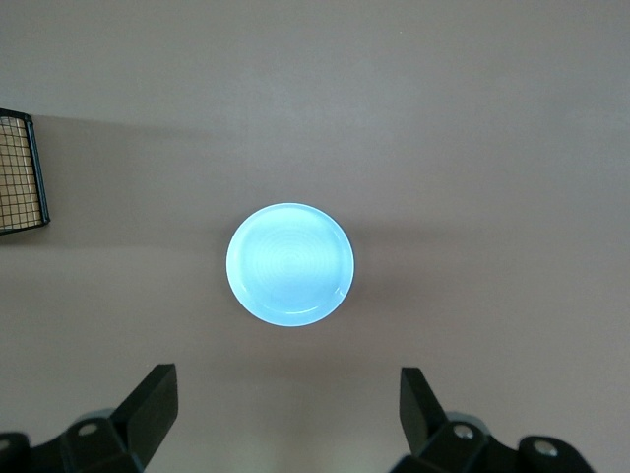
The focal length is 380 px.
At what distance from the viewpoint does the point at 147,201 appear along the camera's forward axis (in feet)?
1.82

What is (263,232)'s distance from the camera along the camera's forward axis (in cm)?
56.1

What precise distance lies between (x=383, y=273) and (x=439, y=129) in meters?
0.22

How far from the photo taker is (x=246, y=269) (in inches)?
22.50

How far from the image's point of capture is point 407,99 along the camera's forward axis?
0.53 metres

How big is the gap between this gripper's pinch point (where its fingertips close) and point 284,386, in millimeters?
482

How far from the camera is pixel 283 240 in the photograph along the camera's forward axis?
56.4 centimetres

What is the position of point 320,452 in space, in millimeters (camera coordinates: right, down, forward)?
(5, 359, 633)

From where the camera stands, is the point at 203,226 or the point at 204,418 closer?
the point at 203,226

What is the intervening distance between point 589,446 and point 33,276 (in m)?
0.93

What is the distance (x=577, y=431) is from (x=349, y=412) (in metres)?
0.38

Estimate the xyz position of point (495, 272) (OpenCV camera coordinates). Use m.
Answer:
(0.269, 0.052, 0.573)

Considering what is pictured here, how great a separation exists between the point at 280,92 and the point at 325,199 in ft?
0.53

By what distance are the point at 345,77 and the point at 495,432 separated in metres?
0.61

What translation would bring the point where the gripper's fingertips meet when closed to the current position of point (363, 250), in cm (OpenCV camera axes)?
(7.9, -4.1, 40.4)

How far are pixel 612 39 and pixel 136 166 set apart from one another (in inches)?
26.72

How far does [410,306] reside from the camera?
584 millimetres

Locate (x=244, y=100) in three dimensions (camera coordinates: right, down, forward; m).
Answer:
(-0.101, -0.191, 0.527)

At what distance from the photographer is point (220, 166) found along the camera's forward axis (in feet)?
1.79

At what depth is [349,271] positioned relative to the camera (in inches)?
22.25

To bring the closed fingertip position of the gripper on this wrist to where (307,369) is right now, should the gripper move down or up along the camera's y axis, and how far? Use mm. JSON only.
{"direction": "down", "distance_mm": 148}

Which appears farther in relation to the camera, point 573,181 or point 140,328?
point 140,328

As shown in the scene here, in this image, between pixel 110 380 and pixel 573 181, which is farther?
pixel 110 380

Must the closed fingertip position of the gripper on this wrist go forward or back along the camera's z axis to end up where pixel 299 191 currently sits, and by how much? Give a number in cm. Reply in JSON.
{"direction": "forward", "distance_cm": 38.7}

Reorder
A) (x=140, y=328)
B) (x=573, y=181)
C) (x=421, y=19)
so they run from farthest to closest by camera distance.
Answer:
(x=140, y=328) → (x=573, y=181) → (x=421, y=19)

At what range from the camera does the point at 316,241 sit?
56.4cm

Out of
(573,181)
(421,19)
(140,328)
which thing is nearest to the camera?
(421,19)
